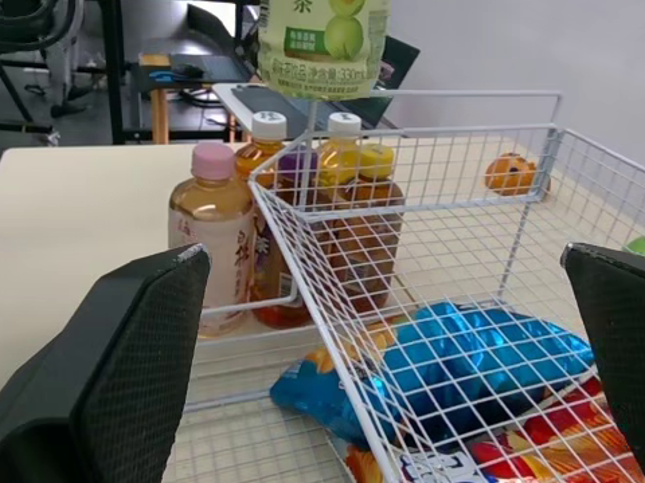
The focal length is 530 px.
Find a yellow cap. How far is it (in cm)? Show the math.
Position in the image: (376, 156)
Edges: (360, 161), (394, 161)
Apparent size = 394 − 360 = 34 px
Real size ≈ 2.6 cm
Depth = focal length × real size ÷ apparent size = 530 × 2.6 ÷ 34 = 40.5 cm
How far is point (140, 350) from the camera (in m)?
0.069
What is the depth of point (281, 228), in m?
0.243
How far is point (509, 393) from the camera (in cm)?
29.1
